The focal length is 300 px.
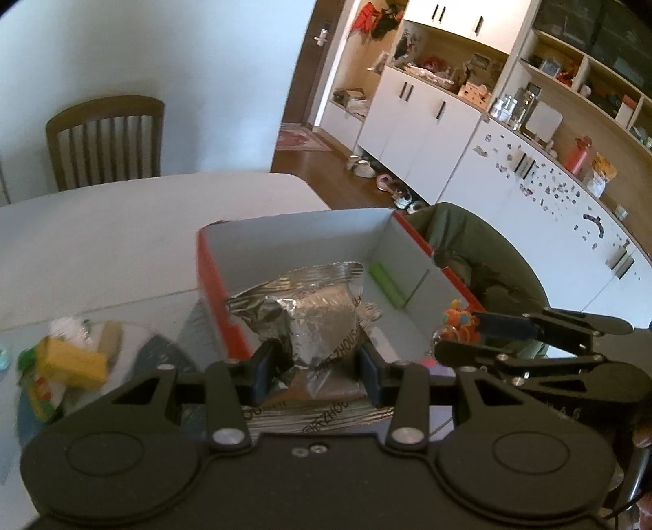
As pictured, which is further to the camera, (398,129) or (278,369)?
(398,129)

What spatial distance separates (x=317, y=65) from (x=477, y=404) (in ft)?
10.628

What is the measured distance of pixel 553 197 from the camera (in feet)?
4.211

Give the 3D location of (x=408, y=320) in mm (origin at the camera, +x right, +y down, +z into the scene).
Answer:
(129, 63, 432)

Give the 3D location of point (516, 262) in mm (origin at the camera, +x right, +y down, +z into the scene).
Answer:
(473, -38, 626)

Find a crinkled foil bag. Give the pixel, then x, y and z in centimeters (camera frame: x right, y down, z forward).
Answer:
[310, 314], at (-0.5, 1.7, 13.9)

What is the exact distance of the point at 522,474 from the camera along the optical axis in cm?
4.0

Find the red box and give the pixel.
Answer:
(208, 281)

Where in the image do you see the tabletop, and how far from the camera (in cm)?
(102, 241), 37.1 cm

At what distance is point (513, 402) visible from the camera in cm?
6.8

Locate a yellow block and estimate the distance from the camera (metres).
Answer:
(73, 361), 0.208 metres

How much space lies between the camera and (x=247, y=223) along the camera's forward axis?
321mm

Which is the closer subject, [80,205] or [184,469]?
[184,469]

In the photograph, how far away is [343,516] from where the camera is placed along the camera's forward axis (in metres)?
0.039

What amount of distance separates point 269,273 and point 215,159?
3.486 feet

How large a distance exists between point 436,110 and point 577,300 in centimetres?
153.3

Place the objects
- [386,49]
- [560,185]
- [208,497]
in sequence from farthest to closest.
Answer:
1. [386,49]
2. [560,185]
3. [208,497]

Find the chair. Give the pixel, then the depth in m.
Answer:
(106, 143), 0.816 m

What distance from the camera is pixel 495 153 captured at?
59.81 inches

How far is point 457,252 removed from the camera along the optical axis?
0.725 metres

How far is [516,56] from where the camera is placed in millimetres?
1170

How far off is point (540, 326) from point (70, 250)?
56.3 centimetres
